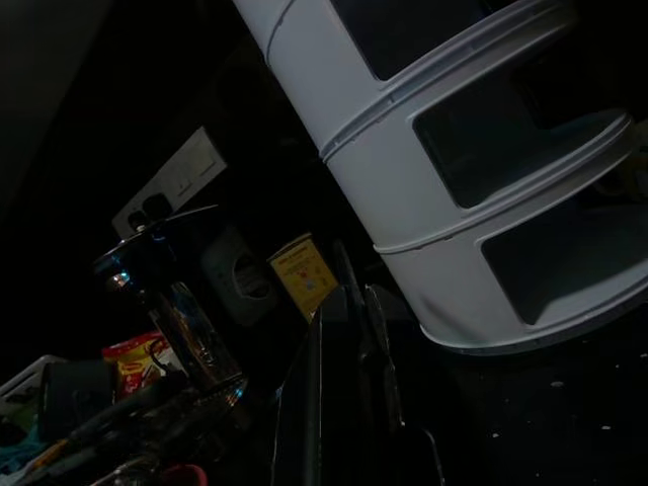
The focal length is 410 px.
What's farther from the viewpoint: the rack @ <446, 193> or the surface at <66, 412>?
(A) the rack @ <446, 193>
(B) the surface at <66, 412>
(B)
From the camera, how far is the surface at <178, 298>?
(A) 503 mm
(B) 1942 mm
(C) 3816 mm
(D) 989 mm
(A)
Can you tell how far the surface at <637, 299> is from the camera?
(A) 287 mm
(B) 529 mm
(A)
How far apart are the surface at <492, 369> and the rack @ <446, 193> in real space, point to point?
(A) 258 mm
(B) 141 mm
(B)
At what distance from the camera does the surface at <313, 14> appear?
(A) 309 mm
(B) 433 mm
(A)
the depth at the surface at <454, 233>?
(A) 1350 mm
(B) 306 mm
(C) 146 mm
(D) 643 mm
(B)
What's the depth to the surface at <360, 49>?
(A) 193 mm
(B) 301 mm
(B)
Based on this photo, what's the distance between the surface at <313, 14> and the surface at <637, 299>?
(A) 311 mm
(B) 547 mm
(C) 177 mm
(A)
